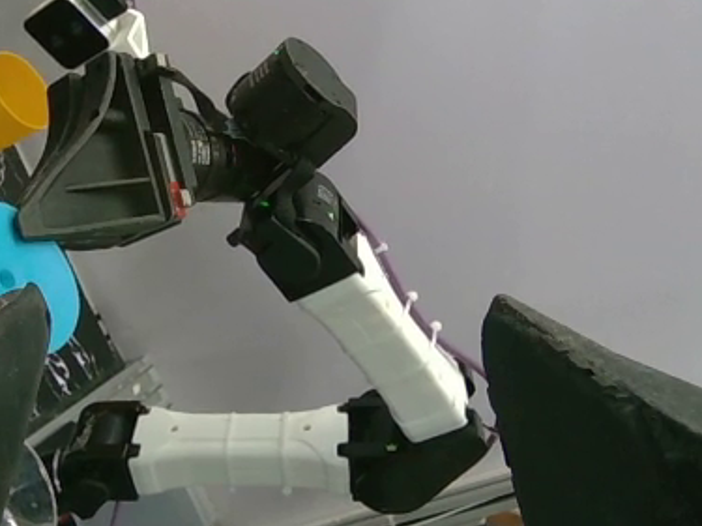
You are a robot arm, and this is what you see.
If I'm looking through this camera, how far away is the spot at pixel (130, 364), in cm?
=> Estimated at 95cm.
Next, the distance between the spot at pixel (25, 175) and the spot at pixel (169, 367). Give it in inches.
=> Looks like 12in.
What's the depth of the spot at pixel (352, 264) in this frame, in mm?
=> 502mm or so.
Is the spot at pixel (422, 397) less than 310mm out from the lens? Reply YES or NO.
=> NO
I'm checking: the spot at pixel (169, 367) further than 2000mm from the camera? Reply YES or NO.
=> NO
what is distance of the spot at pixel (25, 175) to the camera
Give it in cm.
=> Somewhere near 88cm.
